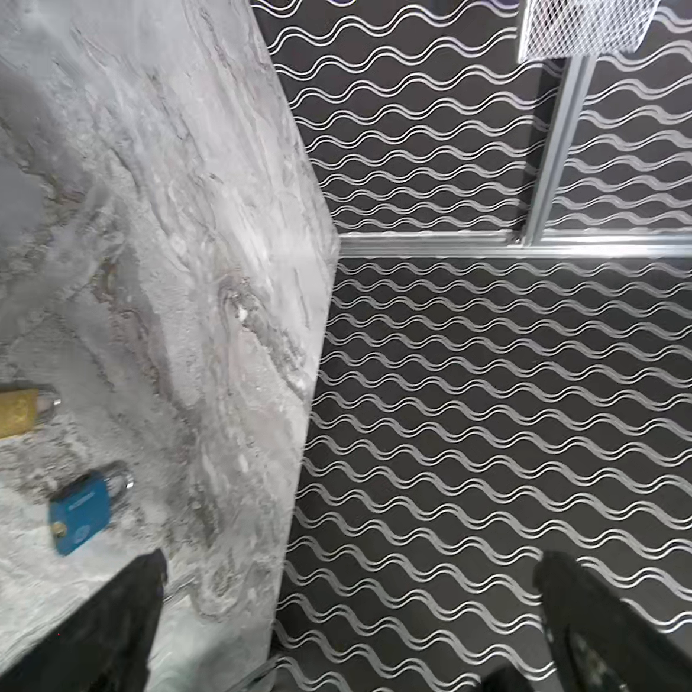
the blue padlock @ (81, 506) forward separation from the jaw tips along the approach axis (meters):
0.133
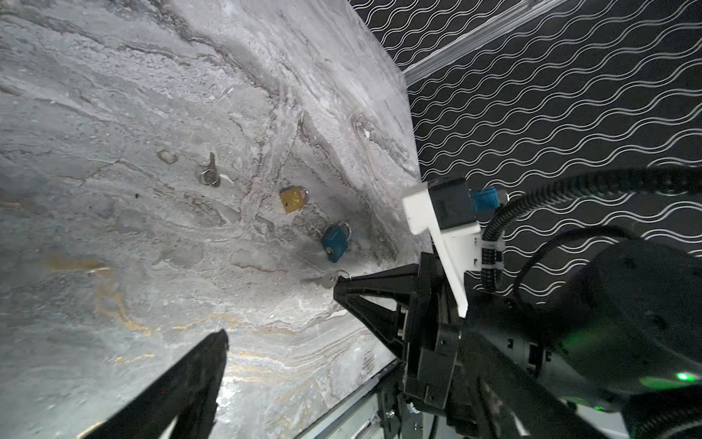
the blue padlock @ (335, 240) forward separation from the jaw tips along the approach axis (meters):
0.220
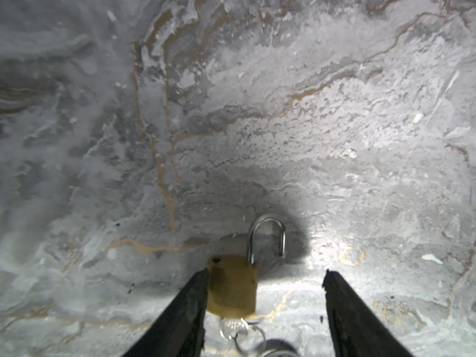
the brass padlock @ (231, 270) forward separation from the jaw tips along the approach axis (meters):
0.007
